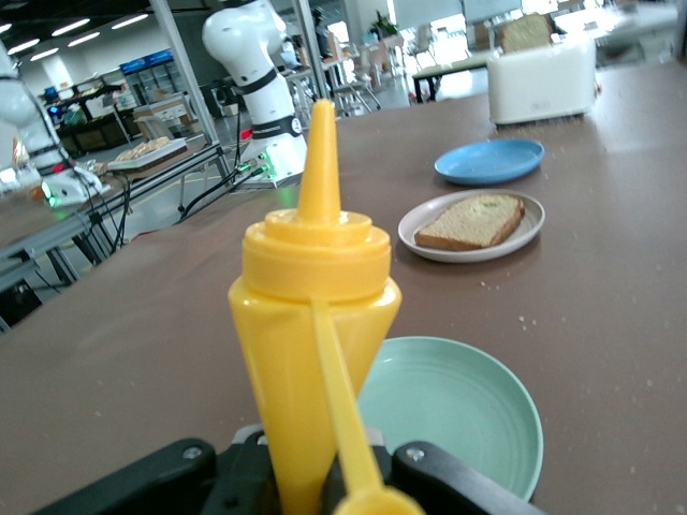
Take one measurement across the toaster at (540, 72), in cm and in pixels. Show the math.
Physical size ≈ 15.8 cm
Edge pixels: (537, 47), (547, 118)
Size in the image = √((547 − 537)² + (118 − 47)²) = 72 px
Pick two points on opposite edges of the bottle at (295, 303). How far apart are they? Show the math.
Physical size ≈ 3.6 cm
Edge pixels: (236, 280), (383, 337)
Size in the image = √((383 − 236)² + (337 − 280)²) = 158 px
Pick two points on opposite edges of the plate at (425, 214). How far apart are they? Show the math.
Physical size ≈ 19.4 cm
Edge pixels: (399, 234), (545, 218)
Size in the image = √((545 − 399)² + (234 − 218)²) = 147 px
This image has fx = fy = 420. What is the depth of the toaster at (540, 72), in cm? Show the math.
Distance = focal length × physical size ÷ size in the image = 420 × 15.8 ÷ 72 = 92.2 cm
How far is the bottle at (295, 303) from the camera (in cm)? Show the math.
Distance = focal length × physical size ÷ size in the image = 420 × 3.6 ÷ 158 = 9.6 cm
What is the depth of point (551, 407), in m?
0.324
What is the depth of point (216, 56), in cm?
91.9
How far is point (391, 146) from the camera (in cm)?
111.8
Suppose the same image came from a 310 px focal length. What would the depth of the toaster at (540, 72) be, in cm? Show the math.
Distance = focal length × physical size ÷ size in the image = 310 × 15.8 ÷ 72 = 68.0 cm
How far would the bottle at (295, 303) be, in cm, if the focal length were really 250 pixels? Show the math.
Distance = focal length × physical size ÷ size in the image = 250 × 3.6 ÷ 158 = 5.7 cm
